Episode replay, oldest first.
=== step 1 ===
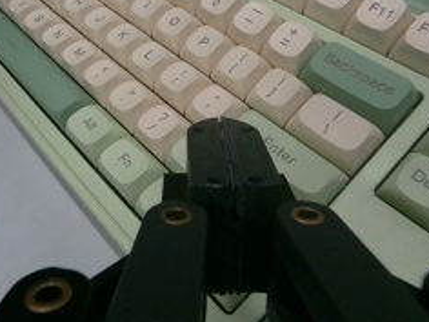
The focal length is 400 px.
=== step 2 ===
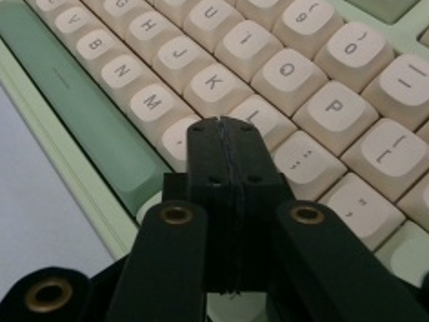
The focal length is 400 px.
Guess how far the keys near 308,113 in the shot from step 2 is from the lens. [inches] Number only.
5
